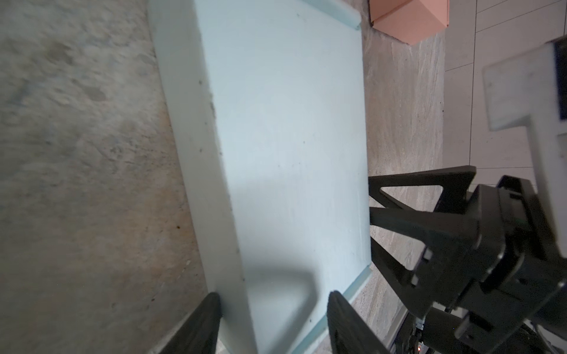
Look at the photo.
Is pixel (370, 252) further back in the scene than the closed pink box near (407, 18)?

no

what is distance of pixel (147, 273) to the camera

~8.6 cm

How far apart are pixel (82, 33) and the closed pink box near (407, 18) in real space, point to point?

~27.8 cm

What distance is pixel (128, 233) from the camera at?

~8.1 cm

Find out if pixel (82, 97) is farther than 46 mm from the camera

yes

